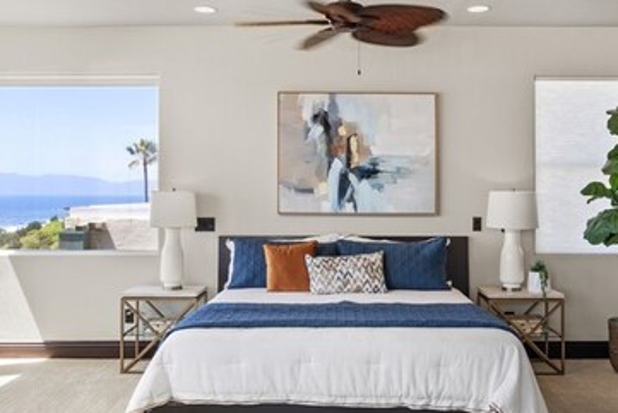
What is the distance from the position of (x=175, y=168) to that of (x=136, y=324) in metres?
1.27

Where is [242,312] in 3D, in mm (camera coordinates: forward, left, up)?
(3621, 366, -588)

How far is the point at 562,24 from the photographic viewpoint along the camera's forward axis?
5.04 m

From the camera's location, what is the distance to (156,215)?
4.91 m

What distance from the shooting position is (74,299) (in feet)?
17.7

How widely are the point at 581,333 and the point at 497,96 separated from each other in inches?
80.0

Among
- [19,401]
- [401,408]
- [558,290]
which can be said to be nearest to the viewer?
[401,408]

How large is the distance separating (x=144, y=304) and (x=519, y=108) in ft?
11.2

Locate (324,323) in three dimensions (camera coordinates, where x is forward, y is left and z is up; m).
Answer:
(3.32, -0.08, -0.60)

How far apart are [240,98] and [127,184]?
47.1 inches

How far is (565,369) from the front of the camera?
483cm

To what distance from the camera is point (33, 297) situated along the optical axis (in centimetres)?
540

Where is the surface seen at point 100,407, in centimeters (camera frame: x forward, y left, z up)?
(413, 130, -125)

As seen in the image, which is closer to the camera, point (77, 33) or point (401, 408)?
point (401, 408)

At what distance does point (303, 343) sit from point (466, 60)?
3.03 m

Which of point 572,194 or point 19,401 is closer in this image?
point 19,401

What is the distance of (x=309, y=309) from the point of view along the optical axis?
3720 millimetres

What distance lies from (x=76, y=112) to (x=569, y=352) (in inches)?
178

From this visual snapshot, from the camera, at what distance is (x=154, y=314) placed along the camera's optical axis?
17.2 ft

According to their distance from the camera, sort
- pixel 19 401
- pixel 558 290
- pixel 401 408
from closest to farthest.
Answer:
pixel 401 408 < pixel 19 401 < pixel 558 290

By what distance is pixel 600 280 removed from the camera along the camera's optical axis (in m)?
5.12

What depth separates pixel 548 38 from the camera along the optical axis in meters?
5.12

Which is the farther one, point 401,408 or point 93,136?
point 93,136
